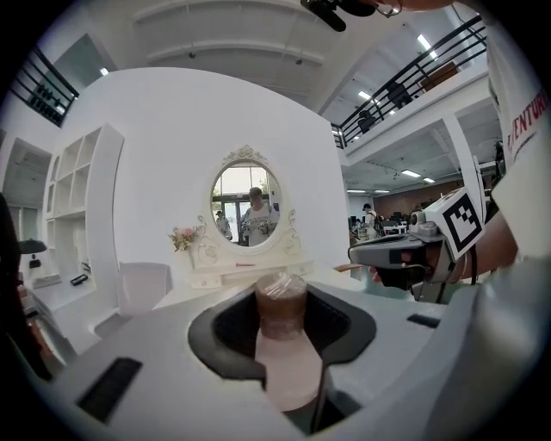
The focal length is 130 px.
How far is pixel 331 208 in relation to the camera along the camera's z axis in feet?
3.31

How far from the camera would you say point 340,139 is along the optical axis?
134.56 inches

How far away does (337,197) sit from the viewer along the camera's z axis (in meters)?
1.04

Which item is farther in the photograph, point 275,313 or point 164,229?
point 164,229

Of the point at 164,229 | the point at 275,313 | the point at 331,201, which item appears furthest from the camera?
the point at 331,201

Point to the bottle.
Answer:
(281, 344)

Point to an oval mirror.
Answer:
[246, 205]

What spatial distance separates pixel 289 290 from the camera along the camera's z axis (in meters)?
0.08

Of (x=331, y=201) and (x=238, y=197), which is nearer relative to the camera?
(x=238, y=197)

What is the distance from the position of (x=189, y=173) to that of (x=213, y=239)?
46.0 centimetres

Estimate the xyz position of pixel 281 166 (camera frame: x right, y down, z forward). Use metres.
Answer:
(0.036, -0.379, 0.895)

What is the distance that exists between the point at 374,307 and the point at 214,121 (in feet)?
3.90

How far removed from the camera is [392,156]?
2619 mm

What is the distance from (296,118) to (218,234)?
114.8cm

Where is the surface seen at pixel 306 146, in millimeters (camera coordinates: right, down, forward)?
(247, -600, 980)

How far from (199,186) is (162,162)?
0.36 metres

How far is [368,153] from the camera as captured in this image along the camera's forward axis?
2.84 meters

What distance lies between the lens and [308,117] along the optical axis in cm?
102.5

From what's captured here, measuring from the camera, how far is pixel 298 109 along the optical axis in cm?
99.7
